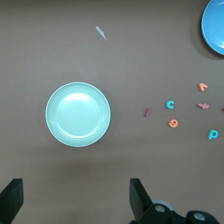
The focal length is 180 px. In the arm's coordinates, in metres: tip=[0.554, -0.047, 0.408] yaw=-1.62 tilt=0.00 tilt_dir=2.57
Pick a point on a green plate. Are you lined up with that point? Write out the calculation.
Green plate: pixel (77, 114)
Where the gripper would land: (85, 121)
Gap right in the picture: about -0.025 m
Gap up in the picture: about 0.024 m
Picture right, in the arm's axes = (cos(yaw), sin(yaw)) = (cos(-1.62), sin(-1.62)) = (-0.049, -0.999)
Picture up, in the arm's axes = (-sin(yaw), cos(yaw)) = (0.999, -0.049)
Move = gap right * picture right + gap up * picture up = -0.025 * (-0.049, -0.999) + 0.024 * (0.999, -0.049) = (0.025, 0.024) m
New position = tip + move = (0.554, -0.047) + (0.025, 0.024) = (0.579, -0.023) m
Distance to move = sqrt(0.025^2 + 0.024^2) = 0.035 m
Lined up (within 0.02 m)? 0.035 >= 0.02, so no
